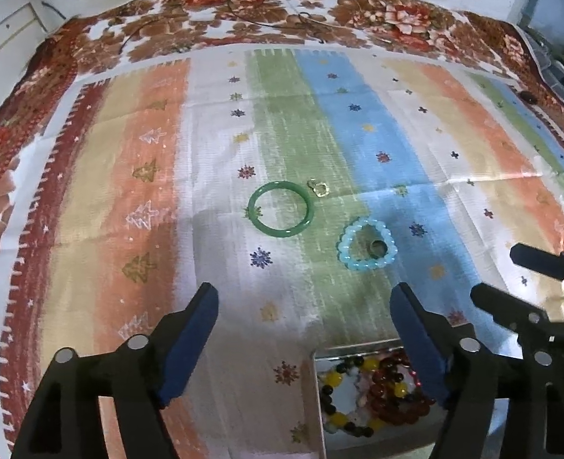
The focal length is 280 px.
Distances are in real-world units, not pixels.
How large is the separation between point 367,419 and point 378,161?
31.8 cm

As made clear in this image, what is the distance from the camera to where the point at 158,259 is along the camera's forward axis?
27.6 centimetres

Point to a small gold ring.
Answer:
(318, 187)

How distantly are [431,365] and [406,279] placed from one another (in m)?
0.23

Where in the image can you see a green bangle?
(281, 208)

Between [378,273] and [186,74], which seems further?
[186,74]

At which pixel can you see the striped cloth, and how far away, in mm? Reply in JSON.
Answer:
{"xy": [152, 198], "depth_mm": 316}

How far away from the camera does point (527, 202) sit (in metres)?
0.35

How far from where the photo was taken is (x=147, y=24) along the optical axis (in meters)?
0.57

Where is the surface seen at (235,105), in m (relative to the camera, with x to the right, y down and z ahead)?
(-0.077, -0.197, 0.414)

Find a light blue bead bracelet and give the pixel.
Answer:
(366, 249)

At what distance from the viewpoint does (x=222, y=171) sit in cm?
34.2

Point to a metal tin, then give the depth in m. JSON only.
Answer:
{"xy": [335, 450], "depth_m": 0.187}

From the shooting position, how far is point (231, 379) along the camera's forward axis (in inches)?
8.60

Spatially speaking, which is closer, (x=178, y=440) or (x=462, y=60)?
(x=178, y=440)

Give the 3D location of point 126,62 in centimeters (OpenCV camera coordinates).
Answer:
(-37.2, -37.7, 49.6)

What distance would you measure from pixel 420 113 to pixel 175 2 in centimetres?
82.0

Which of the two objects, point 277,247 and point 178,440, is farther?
point 277,247

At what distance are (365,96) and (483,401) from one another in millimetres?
500

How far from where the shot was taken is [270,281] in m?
0.28

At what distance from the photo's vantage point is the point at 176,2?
2.088ft

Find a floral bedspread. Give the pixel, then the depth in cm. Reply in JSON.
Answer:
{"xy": [252, 9], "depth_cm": 63.7}

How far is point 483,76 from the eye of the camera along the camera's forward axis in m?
0.61
